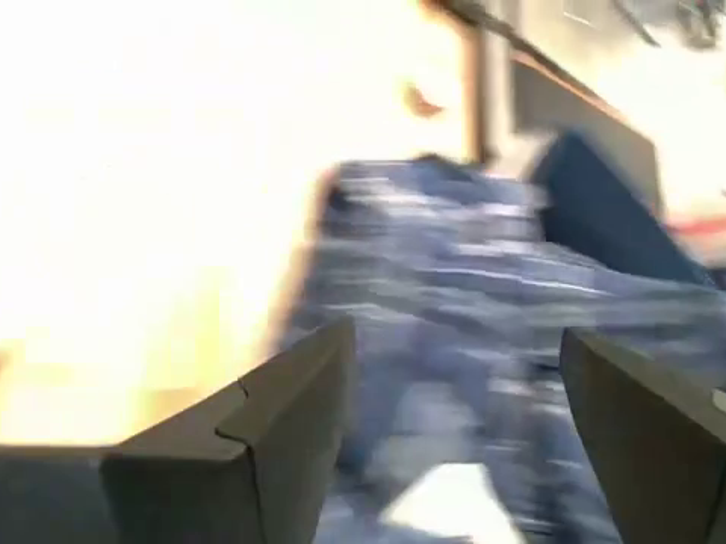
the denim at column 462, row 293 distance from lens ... 181 mm.
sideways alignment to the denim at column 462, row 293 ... Right 9 mm.
